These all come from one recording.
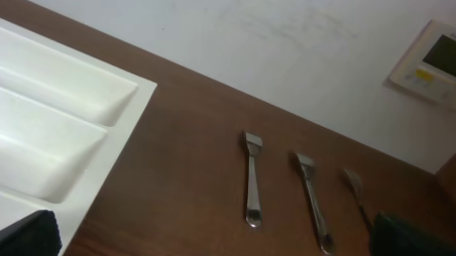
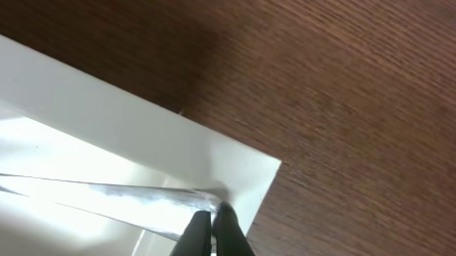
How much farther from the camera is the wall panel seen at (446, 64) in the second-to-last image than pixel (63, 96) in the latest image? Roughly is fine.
496 mm
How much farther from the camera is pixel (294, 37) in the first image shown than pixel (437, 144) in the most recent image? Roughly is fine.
409 mm
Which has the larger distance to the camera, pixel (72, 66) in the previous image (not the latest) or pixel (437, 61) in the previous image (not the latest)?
pixel (437, 61) in the previous image (not the latest)
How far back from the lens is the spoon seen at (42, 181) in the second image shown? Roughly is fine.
about 144 mm
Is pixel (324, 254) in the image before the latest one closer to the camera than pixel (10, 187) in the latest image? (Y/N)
N
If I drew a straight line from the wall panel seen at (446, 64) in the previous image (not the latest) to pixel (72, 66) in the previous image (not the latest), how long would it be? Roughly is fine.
about 616 mm
